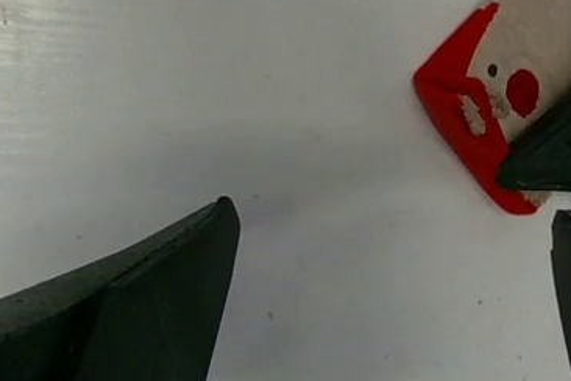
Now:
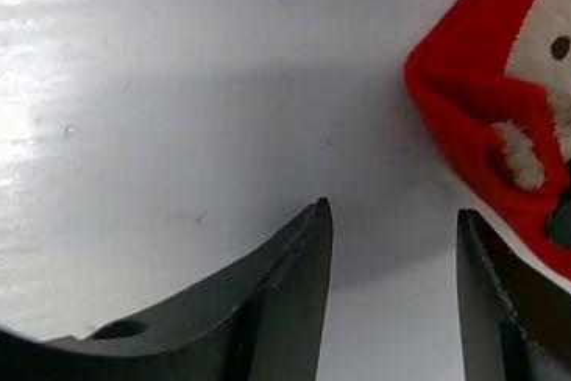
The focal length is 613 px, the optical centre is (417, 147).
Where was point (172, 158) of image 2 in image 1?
[310, 99]
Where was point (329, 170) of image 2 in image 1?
[385, 119]
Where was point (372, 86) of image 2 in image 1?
[407, 74]
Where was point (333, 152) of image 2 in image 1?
[387, 108]
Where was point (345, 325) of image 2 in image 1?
[388, 221]
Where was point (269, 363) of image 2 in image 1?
on the gripper
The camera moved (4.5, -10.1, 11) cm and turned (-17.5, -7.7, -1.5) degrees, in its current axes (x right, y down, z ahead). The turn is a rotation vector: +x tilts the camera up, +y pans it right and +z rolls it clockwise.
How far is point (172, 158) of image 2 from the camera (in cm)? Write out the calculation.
Match in image 1: (310, 99)
Lens distortion: small
Without the rotation = (310, 99) rotated by (17.5, 7.7, 1.5) degrees = (393, -100)
Disparity in y = -100 - 158 = -258 px
Pixels from centre = -100 - 147 = -247 px
Depth = (focal length * move down - pixels from centre * move ahead) / disparity = (613 * (-10.1) - (-247) * 11) / (-258) = (-6191.3 - (-2717)) / (-258) = -3474.3 / (-258) = 13.5 cm
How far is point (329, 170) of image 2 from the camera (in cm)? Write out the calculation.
Match in image 1: (385, 119)
Lens distortion: small
Without the rotation = (385, 119) rotated by (17.5, 7.7, 1.5) degrees = (472, -78)
Disparity in y = -78 - 170 = -248 px
Pixels from centre = -78 - 147 = -225 px
Depth = (focal length * move down - pixels from centre * move ahead) / disparity = (613 * (-10.1) - (-225) * 11) / (-248) = (-6191.3 - (-2475)) / (-248) = -3716.3 / (-248) = 15.0 cm
